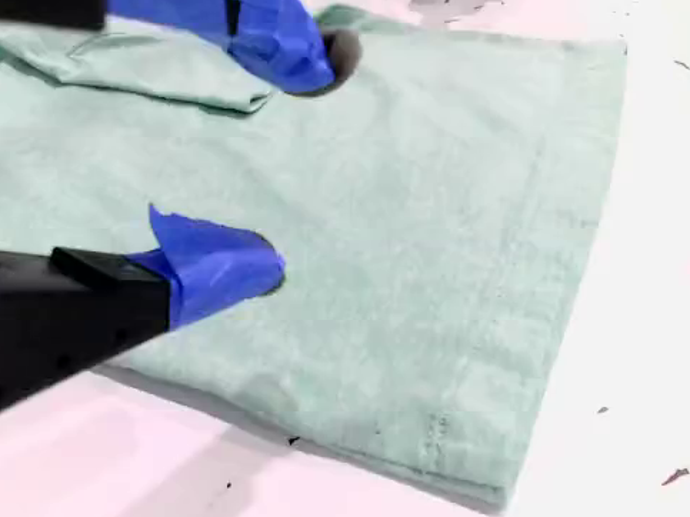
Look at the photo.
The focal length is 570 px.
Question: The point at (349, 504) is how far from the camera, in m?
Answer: About 0.196 meters

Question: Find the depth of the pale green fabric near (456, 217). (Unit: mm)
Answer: About 274 millimeters

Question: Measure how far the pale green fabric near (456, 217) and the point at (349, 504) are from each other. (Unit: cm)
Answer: About 14.2 centimeters

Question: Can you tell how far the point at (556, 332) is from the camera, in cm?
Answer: About 23.6 centimeters

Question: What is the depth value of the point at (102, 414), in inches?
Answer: About 8.8 inches

